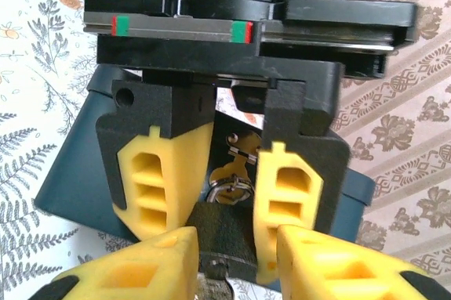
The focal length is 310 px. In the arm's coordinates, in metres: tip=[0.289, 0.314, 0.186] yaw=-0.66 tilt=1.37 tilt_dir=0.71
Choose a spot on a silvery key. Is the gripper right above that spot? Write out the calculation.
Silvery key: pixel (210, 294)
Going straight down, the gripper lands: below the image
Error right in the image ≈ 0.008 m
Error up in the image ≈ -0.008 m, after correcting for the viewing angle (in raw pixels, the point is above the landing spot)
Image right, in the arm's axes = (cos(yaw), sin(yaw)) = (cos(-0.66), sin(-0.66)) = (0.790, -0.613)
Image up, in the arm's axes = (-sin(yaw), cos(yaw)) = (0.613, 0.790)
Move = error right * image right + error up * image up = 0.008 * (0.790, -0.613) + (-0.008) * (0.613, 0.790) = (0.001, -0.011) m
Goal = tip + move = (0.289, 0.314) + (0.001, -0.011) = (0.290, 0.303) m
Distance to move = sqrt(0.001^2 + (-0.011)^2) = 0.011 m
Lined up (within 0.02 m)? 0.011 < 0.02, so yes
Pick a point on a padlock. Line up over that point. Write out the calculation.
Padlock: pixel (233, 243)
Going straight down, the gripper lands: below the image
Error right in the image ≈ 0.013 m
Error up in the image ≈ 0.010 m
Image right, in the arm's axes = (cos(yaw), sin(yaw)) = (cos(-0.66), sin(-0.66)) = (0.790, -0.613)
Image up, in the arm's axes = (-sin(yaw), cos(yaw)) = (0.613, 0.790)
Move = error right * image right + error up * image up = 0.013 * (0.790, -0.613) + 0.010 * (0.613, 0.790) = (0.016, 0.000) m
Goal = tip + move = (0.289, 0.314) + (0.016, 0.000) = (0.305, 0.314) m
Distance to move = sqrt(0.016^2 + 0.000^2) = 0.016 m
Already lined up (within 0.02 m)? 0.016 < 0.02, so yes
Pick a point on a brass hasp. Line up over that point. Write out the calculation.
Brass hasp: pixel (246, 148)
Going straight down, the gripper lands: below the image
Error right in the image ≈ 0.019 m
Error up in the image ≈ 0.062 m
Image right, in the arm's axes = (cos(yaw), sin(yaw)) = (cos(-0.66), sin(-0.66)) = (0.790, -0.613)
Image up, in the arm's axes = (-sin(yaw), cos(yaw)) = (0.613, 0.790)
Move = error right * image right + error up * image up = 0.019 * (0.790, -0.613) + 0.062 * (0.613, 0.790) = (0.053, 0.037) m
Goal = tip + move = (0.289, 0.314) + (0.053, 0.037) = (0.342, 0.351) m
Distance to move = sqrt(0.053^2 + 0.037^2) = 0.065 m
Already lined up (within 0.02 m)? 0.065 >= 0.02, so no
